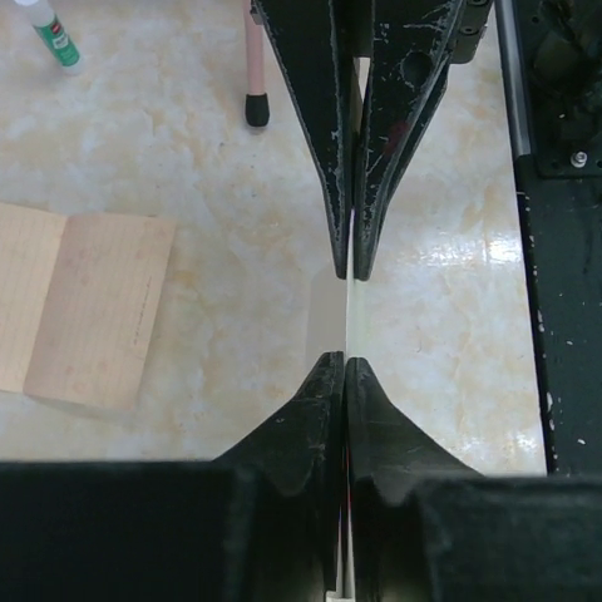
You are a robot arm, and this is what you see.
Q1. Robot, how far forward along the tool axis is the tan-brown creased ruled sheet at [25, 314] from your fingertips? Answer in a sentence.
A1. Depth-wise, along the approach, the tan-brown creased ruled sheet at [25, 314] lies in front of the fingers by 0.174 metres.

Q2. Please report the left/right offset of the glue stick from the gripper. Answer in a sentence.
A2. Seen from the wrist camera, the glue stick is offset from the fingertips by 0.221 metres to the left.

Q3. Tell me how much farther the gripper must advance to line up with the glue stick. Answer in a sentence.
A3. Only counting the approach direction, the glue stick is forward of the fingertip plane by 0.336 metres.

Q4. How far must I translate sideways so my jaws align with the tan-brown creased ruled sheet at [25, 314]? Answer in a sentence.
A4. Laterally, the tan-brown creased ruled sheet at [25, 314] lies away from the gripper tips by 0.240 metres to the left.

